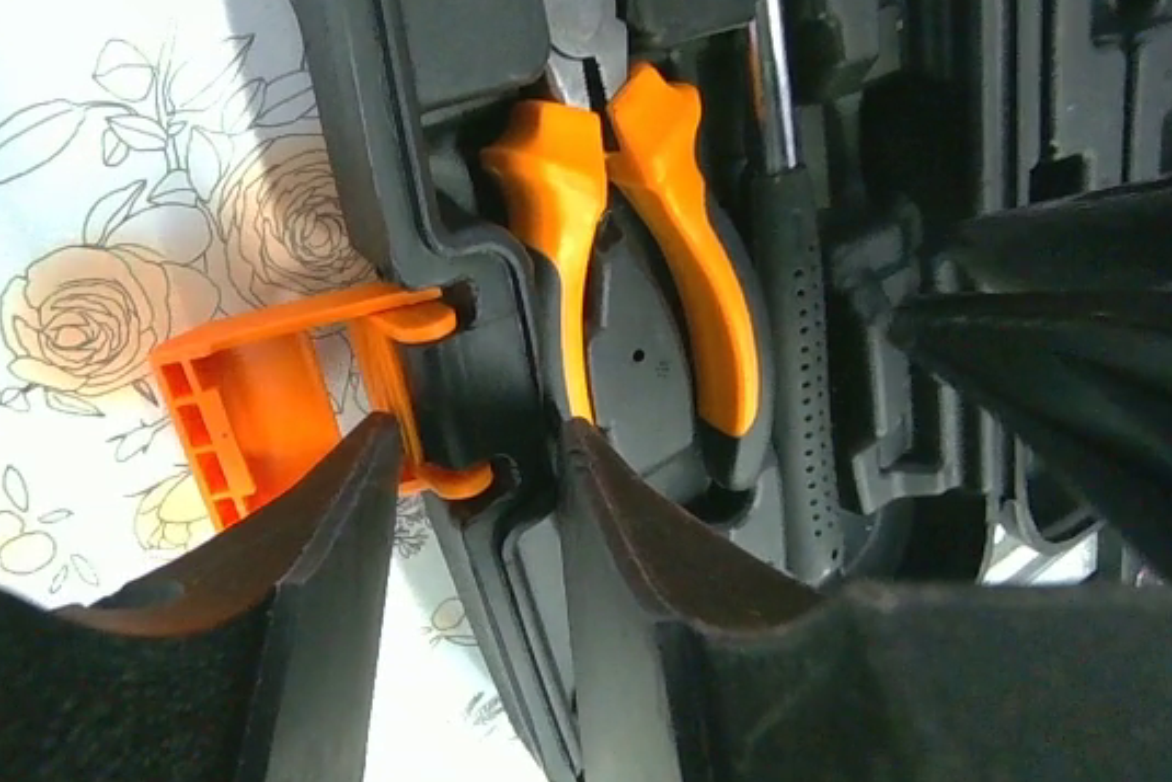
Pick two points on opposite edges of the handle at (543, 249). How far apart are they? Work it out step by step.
Real size ~ 4.6 cm
Endpoints: (543, 101), (543, 369)
Size in the image = 369 - 101 = 268 px
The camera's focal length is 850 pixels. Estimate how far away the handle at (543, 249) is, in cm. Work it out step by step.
Depth = focal length * real size / size in the image = 850 * 4.6 / 268 = 14.6 cm
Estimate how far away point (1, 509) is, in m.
0.14
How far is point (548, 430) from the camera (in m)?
0.15
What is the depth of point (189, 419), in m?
0.14
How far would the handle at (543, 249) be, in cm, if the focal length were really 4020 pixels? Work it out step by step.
Depth = focal length * real size / size in the image = 4020 * 4.6 / 268 = 69.0 cm
